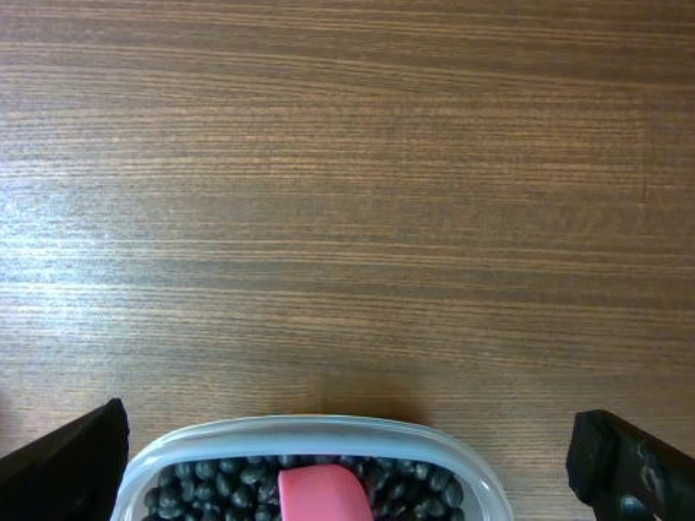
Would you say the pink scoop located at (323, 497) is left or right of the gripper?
Left.
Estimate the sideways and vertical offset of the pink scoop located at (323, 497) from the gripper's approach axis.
Left 13 mm, down 93 mm.
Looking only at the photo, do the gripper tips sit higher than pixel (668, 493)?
Yes.
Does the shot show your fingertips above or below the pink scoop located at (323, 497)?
Above.
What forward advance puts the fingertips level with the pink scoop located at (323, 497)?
~59 mm.
